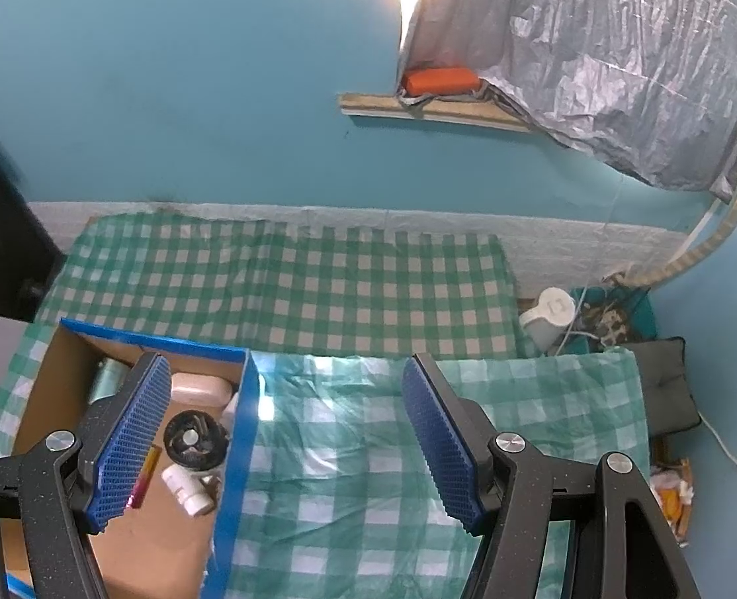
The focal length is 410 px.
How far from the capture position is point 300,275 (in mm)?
925

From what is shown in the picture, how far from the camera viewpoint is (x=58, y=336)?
34.3cm

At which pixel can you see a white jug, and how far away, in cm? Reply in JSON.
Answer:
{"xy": [548, 323], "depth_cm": 105.4}

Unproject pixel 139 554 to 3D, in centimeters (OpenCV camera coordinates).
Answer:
(-22.7, 28.9, 32.8)

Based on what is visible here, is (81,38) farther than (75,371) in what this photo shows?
Yes

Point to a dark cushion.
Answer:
(669, 384)

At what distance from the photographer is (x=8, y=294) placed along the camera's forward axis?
89.7 centimetres

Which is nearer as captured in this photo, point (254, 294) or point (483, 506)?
point (483, 506)

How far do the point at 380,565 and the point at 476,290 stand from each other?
2.264ft

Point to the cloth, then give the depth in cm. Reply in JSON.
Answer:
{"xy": [371, 490], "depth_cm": 40.2}

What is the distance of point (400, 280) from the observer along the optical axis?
950 millimetres

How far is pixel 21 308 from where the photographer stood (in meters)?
0.960

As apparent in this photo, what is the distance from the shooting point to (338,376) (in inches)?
18.31

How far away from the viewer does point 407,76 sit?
26.49 inches

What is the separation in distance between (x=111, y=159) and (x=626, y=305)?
1658 mm

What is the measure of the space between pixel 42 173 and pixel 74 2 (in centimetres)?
57.1

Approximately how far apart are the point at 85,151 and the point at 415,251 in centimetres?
86.7

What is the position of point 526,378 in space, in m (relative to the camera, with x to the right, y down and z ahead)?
(0.200, 0.100, 0.477)

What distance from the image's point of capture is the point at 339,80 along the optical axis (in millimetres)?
676

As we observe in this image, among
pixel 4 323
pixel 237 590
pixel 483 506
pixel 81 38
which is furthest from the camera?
pixel 81 38
